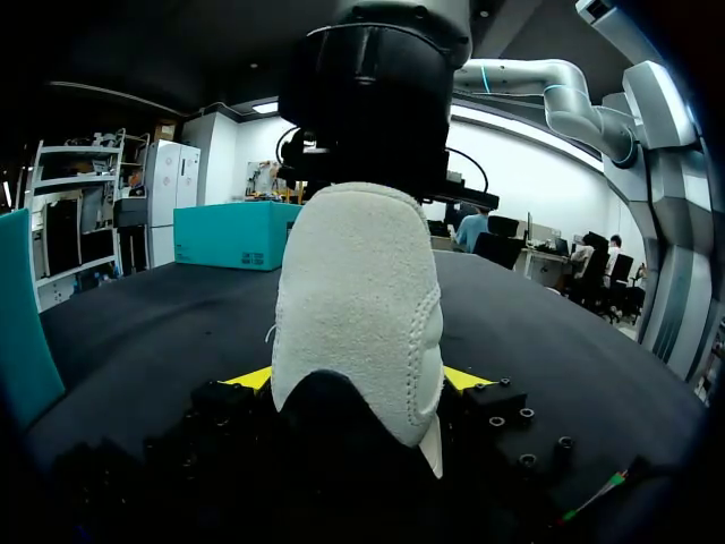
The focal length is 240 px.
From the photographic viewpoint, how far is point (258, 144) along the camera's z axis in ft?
10.260

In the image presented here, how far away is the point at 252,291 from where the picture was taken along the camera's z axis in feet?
1.098

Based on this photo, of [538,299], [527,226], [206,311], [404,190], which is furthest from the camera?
[527,226]

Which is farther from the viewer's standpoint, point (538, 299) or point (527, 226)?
point (527, 226)

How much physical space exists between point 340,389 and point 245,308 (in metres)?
0.249

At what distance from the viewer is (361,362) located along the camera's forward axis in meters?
0.065

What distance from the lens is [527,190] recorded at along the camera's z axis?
277.5 centimetres

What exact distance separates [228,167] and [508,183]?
168.45 inches

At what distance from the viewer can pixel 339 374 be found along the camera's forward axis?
64mm

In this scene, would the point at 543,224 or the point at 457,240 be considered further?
the point at 543,224

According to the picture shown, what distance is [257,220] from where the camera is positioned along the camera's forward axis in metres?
0.430

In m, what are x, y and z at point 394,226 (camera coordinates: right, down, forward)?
(0.011, -0.016, 0.074)

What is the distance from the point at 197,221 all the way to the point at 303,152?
0.465 meters

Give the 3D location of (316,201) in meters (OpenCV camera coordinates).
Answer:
(-0.015, -0.027, 0.080)

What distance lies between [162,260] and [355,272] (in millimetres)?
3259

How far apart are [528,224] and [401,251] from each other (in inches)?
139.38

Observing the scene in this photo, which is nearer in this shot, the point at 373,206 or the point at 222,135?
the point at 373,206

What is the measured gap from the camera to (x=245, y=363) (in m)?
0.167

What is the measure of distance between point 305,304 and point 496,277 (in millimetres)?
607

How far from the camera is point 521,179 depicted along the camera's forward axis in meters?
2.755

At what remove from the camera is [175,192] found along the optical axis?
7.284ft

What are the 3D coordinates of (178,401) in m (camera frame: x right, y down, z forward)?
(-0.120, 0.082, 0.107)

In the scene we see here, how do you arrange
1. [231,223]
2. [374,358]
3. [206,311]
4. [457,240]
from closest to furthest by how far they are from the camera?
1. [374,358]
2. [206,311]
3. [231,223]
4. [457,240]
